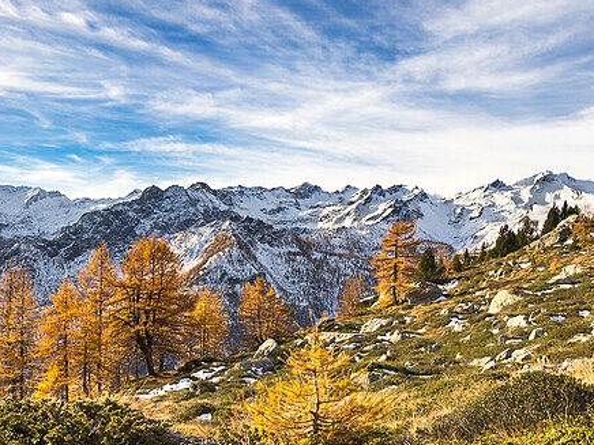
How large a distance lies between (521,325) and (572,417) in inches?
628

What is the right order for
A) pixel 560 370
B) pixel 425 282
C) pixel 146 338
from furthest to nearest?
pixel 425 282 > pixel 146 338 > pixel 560 370

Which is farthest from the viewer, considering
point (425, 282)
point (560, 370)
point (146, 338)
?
point (425, 282)

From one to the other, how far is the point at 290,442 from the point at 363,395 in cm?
185

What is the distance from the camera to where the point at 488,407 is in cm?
859

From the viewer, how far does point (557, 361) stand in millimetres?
14158

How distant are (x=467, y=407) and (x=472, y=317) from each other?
843 inches

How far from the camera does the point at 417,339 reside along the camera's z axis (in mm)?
27894

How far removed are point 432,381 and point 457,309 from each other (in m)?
17.5

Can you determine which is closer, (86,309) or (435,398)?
(435,398)

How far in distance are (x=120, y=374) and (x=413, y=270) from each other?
86.4ft

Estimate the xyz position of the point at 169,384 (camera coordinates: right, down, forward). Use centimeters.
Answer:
(-624, 922, 3001)

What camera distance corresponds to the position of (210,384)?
27949 millimetres

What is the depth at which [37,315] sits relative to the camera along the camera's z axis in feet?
133

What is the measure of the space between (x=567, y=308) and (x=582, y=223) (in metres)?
31.7

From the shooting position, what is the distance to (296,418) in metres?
9.24

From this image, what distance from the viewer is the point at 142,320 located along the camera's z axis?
33.5m

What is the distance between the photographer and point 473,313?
98.2 ft

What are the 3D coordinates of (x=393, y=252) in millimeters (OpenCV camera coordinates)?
(10063, 3250, 47955)

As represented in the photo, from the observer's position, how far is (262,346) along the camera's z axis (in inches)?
1443

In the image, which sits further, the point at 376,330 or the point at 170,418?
the point at 376,330

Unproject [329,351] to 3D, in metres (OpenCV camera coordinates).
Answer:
(0.82, 2.69, 10.13)

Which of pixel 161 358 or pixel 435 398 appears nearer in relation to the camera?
pixel 435 398
